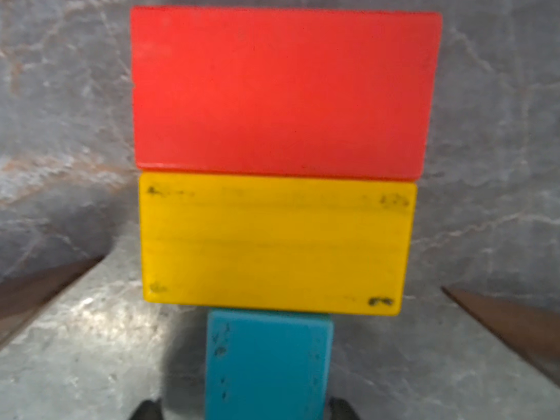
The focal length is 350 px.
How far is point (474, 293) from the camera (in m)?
0.089
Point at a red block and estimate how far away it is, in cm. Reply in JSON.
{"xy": [283, 93], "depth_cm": 7.0}
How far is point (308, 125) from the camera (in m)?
0.071
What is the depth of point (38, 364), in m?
0.101
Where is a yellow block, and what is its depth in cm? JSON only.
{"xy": [275, 242], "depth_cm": 7.6}
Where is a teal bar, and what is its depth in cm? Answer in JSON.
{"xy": [265, 407], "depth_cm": 8.4}
